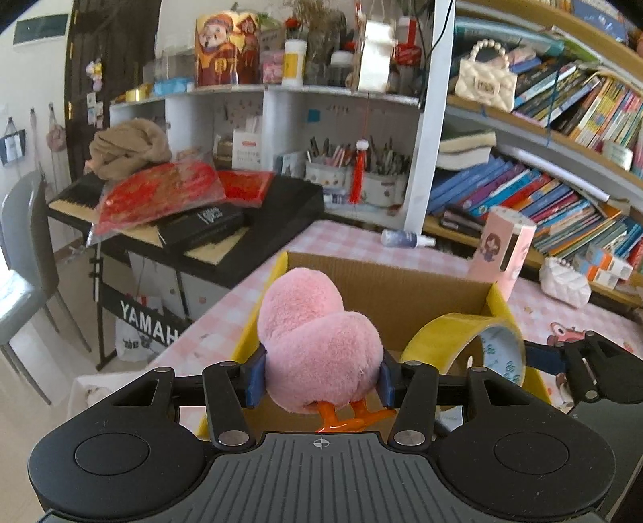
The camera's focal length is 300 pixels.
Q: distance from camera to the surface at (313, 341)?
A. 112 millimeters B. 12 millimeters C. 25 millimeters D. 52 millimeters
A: A
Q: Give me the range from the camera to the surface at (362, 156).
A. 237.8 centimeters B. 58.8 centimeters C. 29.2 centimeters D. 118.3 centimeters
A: B
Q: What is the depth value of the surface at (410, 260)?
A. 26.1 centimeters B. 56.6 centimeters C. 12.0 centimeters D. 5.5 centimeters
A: B
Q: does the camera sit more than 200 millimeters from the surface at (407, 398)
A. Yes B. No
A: B
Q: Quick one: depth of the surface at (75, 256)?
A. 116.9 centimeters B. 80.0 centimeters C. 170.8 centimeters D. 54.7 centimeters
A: C
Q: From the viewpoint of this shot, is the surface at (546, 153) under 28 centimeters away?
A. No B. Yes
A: A
